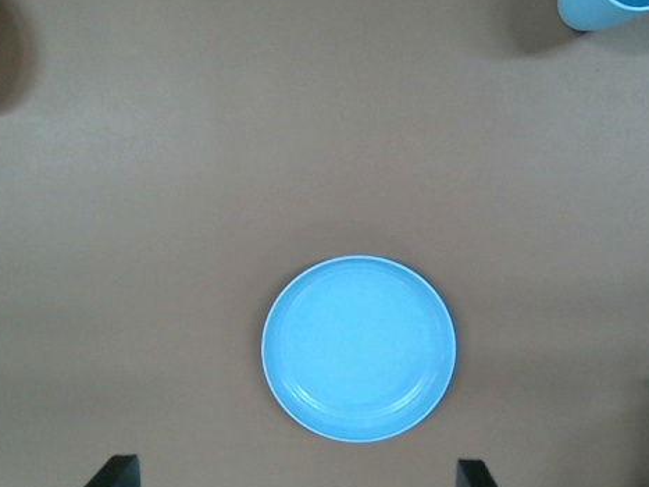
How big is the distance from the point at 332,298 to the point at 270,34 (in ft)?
0.877

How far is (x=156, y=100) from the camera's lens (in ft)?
1.792

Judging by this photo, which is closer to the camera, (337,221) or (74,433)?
(337,221)

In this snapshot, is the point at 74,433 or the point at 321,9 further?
the point at 74,433

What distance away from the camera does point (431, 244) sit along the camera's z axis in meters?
0.551

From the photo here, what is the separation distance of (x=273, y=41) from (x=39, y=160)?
266mm

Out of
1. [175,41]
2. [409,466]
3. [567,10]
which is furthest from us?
[409,466]

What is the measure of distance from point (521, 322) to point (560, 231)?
10.1cm

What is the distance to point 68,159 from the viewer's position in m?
0.556

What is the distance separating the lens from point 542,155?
1.758 ft

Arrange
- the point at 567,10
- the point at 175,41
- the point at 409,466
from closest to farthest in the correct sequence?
1. the point at 567,10
2. the point at 175,41
3. the point at 409,466

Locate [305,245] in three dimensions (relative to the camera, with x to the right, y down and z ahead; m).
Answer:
(-0.020, 0.003, 0.556)

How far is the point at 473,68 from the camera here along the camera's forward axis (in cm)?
53.0

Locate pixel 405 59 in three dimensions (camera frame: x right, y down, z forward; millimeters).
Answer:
(79, -179, 532)

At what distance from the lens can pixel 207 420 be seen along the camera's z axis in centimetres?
58.2

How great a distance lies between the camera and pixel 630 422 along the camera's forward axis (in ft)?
1.845

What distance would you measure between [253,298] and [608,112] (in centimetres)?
40.2

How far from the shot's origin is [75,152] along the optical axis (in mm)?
555

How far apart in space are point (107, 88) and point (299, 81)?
191 millimetres

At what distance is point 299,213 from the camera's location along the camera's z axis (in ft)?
1.813

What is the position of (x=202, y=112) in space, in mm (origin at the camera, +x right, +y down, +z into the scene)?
(-121, -130, 546)

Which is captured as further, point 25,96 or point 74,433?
point 74,433

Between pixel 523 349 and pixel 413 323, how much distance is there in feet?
0.400
